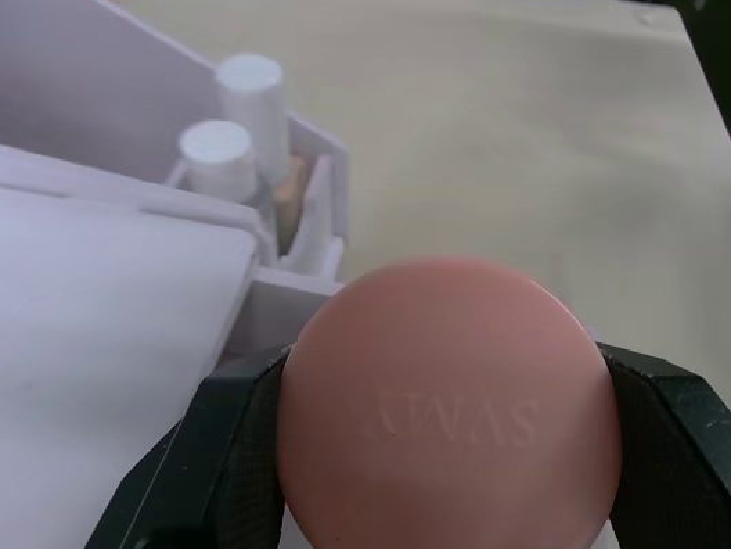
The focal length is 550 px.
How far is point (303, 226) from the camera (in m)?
0.234
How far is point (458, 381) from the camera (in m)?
0.077
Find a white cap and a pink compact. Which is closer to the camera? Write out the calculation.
White cap: at (215, 147), depth: about 18.2 cm
Pink compact: at (449, 424), depth: about 7.5 cm
Depths: 7.5 < 18.2
Closer: pink compact
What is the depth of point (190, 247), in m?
0.145
